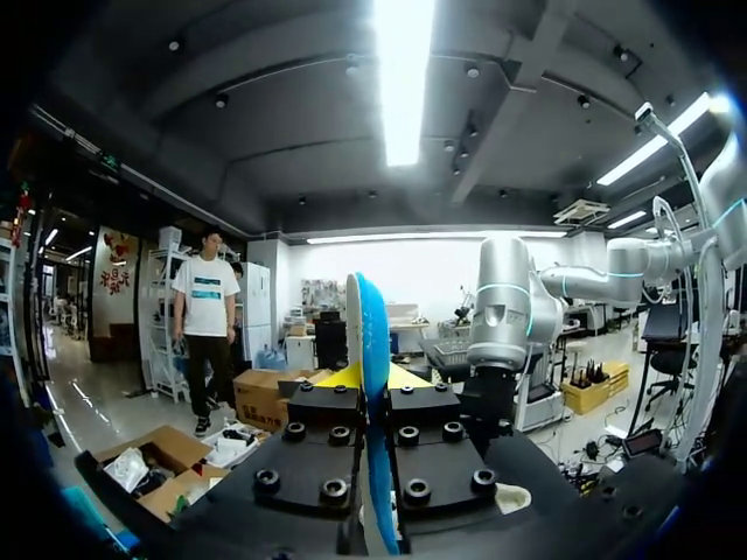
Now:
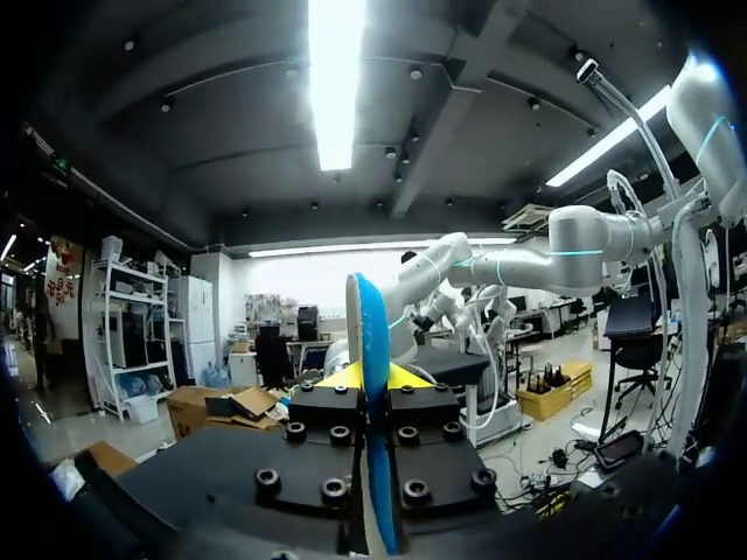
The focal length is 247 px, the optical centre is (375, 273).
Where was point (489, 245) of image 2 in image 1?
[541, 238]
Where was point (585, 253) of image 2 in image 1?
[631, 276]
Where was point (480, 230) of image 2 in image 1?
[533, 223]
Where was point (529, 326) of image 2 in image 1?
[576, 322]
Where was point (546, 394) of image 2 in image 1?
[587, 389]
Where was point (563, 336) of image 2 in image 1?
[606, 334]
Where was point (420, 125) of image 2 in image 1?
[478, 121]
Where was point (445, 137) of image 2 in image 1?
[502, 133]
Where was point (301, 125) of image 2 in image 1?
[360, 119]
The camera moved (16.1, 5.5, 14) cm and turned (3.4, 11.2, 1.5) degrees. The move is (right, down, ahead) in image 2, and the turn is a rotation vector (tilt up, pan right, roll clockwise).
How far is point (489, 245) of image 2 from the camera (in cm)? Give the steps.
Same point in image 1: (541, 238)
Lens distortion: too large to triangulate
Estimated depth ~ 576.0 cm
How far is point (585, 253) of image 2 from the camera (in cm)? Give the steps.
Same point in image 1: (631, 276)
Lens distortion: too large to triangulate
Estimated depth ~ 33.2 cm
